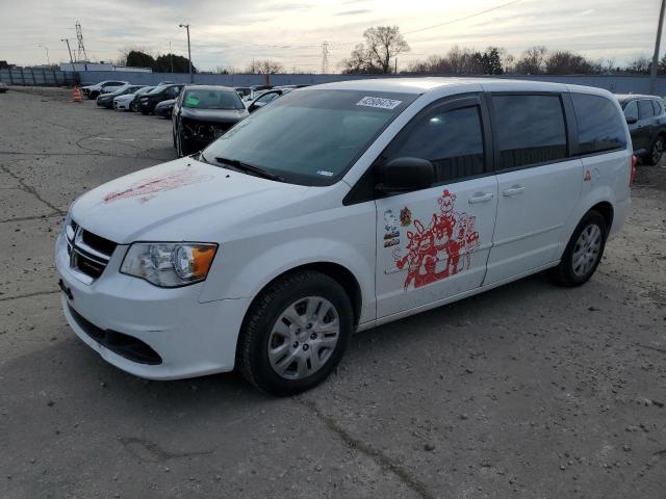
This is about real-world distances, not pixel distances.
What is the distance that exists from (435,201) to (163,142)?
13.5 metres

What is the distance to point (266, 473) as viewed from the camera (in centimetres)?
269

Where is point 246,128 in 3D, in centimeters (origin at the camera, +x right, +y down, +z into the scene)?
(-69, -96, 441)

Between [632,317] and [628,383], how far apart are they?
1.24m

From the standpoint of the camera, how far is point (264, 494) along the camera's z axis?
2.56m

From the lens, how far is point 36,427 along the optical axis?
9.73ft

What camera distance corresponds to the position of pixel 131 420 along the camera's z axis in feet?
10.0

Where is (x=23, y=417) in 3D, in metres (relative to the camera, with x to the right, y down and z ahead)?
(-1.69, 0.92, 3.05)

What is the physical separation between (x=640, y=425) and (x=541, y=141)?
2303 mm

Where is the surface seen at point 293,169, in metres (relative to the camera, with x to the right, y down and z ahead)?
(-0.25, -0.50, 3.52)

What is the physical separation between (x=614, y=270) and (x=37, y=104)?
3623 centimetres

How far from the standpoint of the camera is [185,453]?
2805 millimetres

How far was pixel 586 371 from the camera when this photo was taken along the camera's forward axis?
12.3 feet

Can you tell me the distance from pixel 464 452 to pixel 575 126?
321 cm

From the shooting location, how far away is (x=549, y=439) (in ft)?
9.94

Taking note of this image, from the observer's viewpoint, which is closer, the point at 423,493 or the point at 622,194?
the point at 423,493

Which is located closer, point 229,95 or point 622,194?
point 622,194

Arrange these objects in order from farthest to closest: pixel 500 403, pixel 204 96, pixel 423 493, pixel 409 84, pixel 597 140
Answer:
pixel 204 96 → pixel 597 140 → pixel 409 84 → pixel 500 403 → pixel 423 493

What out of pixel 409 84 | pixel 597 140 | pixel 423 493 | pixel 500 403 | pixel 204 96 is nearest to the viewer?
pixel 423 493

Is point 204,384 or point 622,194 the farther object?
point 622,194

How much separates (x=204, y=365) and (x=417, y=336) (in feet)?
5.93

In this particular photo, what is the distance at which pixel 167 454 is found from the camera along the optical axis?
2.79 m

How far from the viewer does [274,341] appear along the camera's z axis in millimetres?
3166
